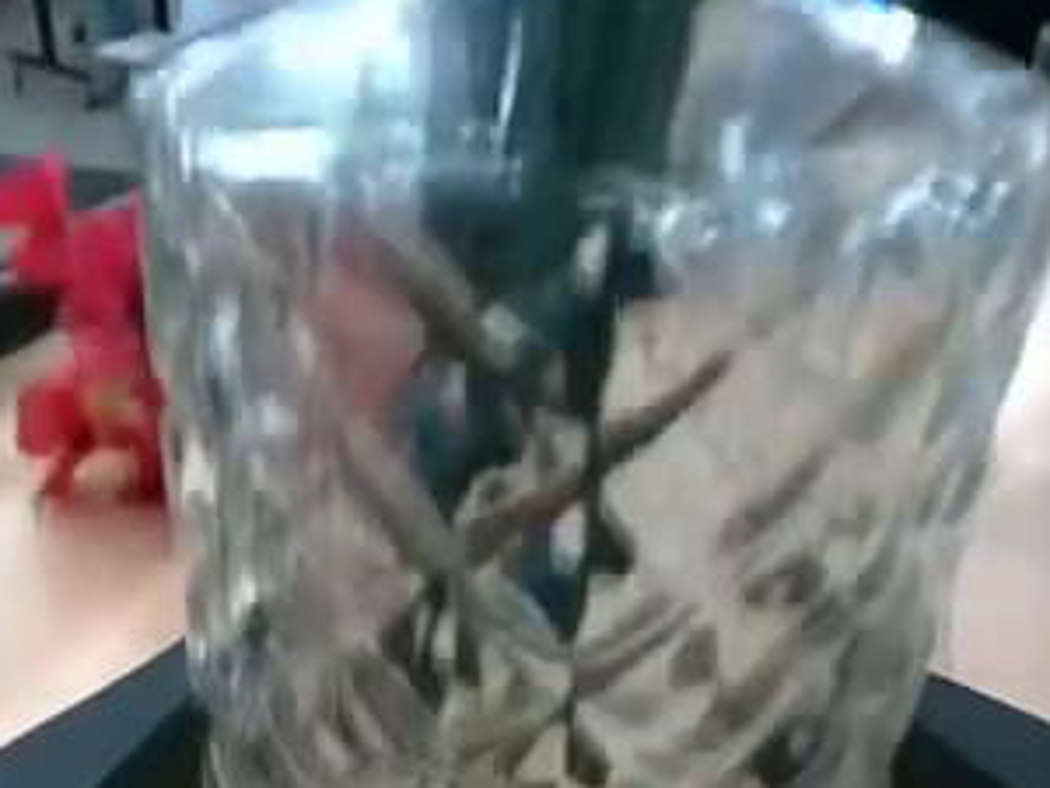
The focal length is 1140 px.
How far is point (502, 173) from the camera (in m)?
0.056
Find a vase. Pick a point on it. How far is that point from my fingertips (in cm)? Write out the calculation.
Where the fingertips would meet: at (524, 686), depth ≈ 11.0 cm
Vase: at (607, 201), depth ≈ 5.5 cm
Ahead = object depth − fingertip depth = 5.5 − 11.0 = -5.5 cm
Right of the fingertips ≈ -0.1 cm
Down from the fingertips ≈ -3.3 cm
Straight-line distance = √(ahead² + right² + down²) = √((-5.5)² + (-0.1)² + (-3.3)²) = 6.4 cm
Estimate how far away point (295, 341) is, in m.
0.062
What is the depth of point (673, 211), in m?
0.055
